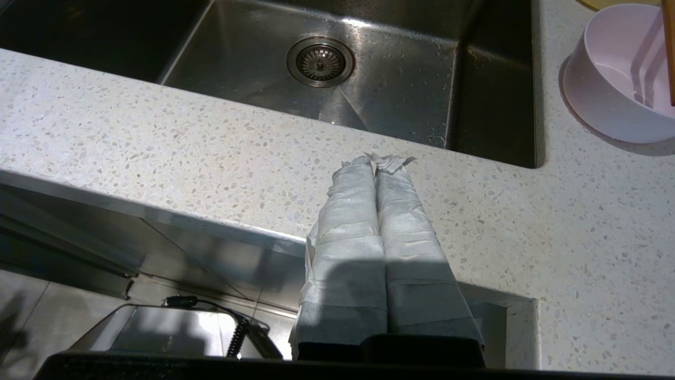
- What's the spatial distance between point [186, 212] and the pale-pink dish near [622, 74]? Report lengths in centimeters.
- approx. 39 centimetres
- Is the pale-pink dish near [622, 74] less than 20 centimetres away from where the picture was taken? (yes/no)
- no
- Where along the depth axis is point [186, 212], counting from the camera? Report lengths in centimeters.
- approx. 23 centimetres
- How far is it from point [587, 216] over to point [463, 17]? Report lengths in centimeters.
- approx. 46 centimetres
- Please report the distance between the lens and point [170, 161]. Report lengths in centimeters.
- approx. 24 centimetres
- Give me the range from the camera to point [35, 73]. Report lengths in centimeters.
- approx. 27 centimetres
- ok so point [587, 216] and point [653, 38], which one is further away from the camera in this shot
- point [653, 38]
